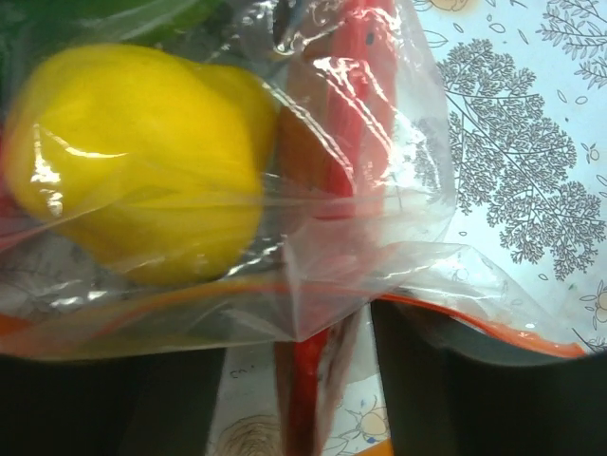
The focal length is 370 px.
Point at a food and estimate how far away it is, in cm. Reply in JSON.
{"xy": [142, 161], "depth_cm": 9.4}
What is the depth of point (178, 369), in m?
0.085
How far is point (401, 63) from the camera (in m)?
0.170
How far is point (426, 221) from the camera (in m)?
0.174
